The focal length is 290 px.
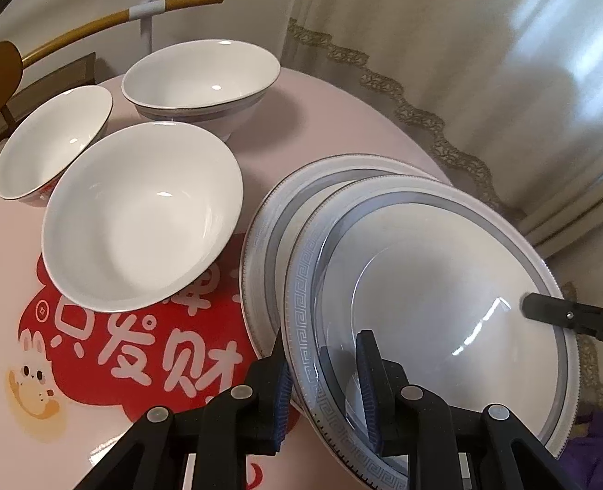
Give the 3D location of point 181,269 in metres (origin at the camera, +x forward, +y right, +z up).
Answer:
(0.159, -0.071, -0.014)

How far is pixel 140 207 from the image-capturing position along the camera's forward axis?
17.3 centimetres

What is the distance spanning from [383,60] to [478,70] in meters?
0.39

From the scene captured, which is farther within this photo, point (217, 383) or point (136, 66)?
point (136, 66)

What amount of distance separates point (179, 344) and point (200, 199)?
0.10m

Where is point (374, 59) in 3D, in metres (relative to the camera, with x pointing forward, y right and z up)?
(0.917, 0.262, 0.717)

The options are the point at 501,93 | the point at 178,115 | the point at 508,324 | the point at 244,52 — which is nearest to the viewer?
the point at 508,324

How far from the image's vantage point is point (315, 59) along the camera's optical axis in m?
1.15

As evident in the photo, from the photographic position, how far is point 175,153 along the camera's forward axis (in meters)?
0.18

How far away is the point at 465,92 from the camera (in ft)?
2.28

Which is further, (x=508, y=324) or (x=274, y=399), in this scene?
(x=508, y=324)

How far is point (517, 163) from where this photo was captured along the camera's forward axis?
0.64 m

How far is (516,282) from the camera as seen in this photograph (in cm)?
14.7

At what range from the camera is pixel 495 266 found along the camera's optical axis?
0.15m

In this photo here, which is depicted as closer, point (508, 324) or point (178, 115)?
point (508, 324)

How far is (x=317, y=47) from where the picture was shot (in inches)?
43.23

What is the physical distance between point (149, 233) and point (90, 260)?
0.04m

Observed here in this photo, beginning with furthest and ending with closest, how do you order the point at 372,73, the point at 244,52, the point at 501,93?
the point at 372,73 > the point at 501,93 > the point at 244,52

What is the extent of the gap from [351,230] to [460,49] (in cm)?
88.5

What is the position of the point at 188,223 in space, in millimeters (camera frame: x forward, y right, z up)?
(175, -73, 14)

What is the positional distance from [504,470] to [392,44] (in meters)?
1.13

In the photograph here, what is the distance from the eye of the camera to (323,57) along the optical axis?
43.54 inches

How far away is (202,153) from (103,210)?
0.08m
